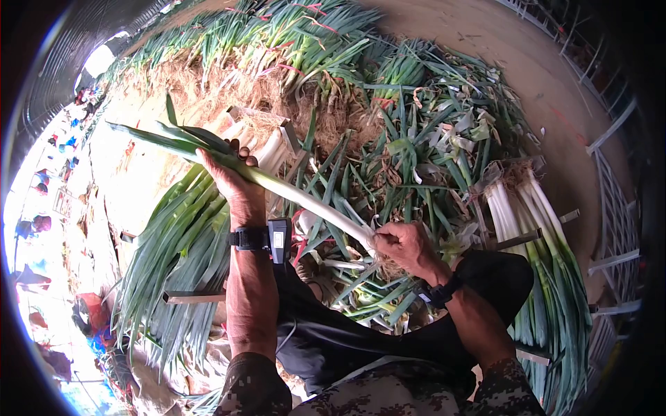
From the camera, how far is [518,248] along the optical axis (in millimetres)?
453

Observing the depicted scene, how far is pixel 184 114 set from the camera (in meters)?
1.268

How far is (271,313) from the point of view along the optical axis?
30.3cm

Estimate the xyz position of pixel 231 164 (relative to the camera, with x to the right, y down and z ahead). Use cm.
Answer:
(-16.9, -7.2, 33.4)

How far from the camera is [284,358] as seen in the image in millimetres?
343

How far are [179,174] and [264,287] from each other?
1.192m

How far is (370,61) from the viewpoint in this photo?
103.3 centimetres

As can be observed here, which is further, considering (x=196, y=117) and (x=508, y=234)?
(x=196, y=117)

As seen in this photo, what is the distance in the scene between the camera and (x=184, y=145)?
0.327 m

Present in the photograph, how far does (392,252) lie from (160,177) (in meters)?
1.521

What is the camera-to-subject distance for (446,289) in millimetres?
289

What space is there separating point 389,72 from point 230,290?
1211 mm

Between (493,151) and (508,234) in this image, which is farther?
(493,151)

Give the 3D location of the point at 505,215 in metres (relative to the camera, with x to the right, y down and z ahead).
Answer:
(0.569, 0.029, 0.517)

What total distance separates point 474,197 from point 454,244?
18.5 centimetres

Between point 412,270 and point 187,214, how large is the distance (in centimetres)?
58.9

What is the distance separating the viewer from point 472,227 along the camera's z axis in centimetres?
65.2

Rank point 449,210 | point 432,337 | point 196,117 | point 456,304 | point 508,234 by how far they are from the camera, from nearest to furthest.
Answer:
point 456,304
point 432,337
point 508,234
point 449,210
point 196,117

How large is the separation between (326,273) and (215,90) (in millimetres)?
1333

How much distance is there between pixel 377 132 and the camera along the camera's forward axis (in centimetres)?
92.0

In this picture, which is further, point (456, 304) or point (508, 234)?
point (508, 234)

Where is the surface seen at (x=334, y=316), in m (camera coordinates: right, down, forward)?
(0.010, 0.249, 0.441)

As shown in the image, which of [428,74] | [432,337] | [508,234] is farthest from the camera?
[428,74]
